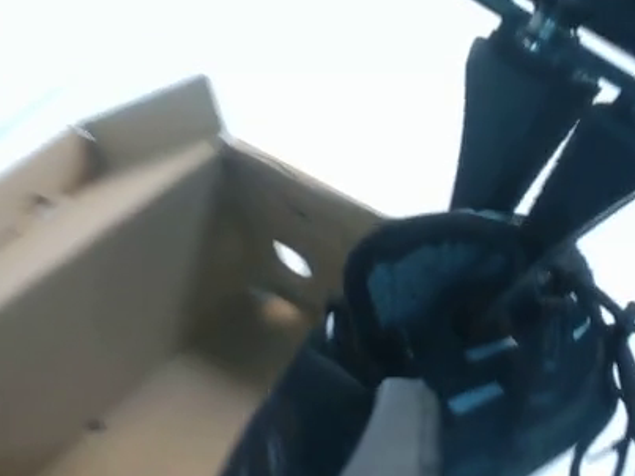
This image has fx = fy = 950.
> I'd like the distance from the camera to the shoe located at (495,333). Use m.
around 0.249 m
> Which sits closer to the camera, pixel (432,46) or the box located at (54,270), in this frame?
the box located at (54,270)
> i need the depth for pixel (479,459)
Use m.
around 0.241 m
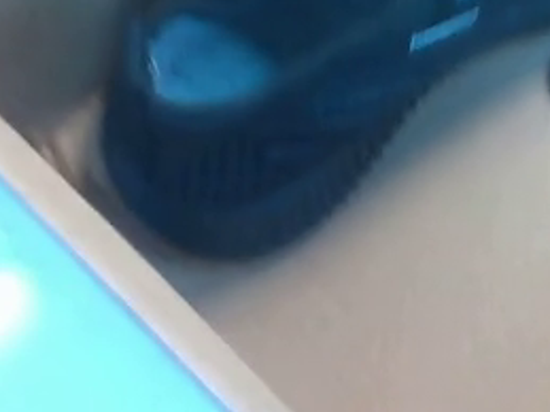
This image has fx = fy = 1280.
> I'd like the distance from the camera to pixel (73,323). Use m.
around 0.445 m
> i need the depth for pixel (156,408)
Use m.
around 0.433 m
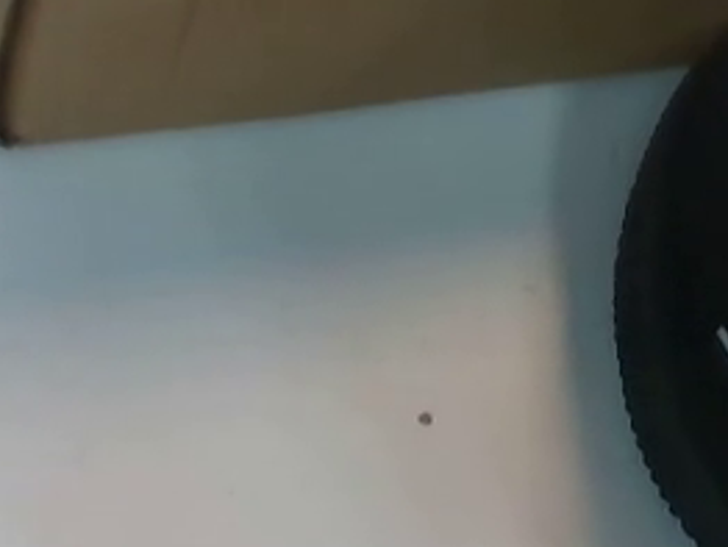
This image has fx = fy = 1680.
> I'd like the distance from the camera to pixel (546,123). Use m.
around 0.447 m
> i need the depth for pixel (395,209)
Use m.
around 0.426 m
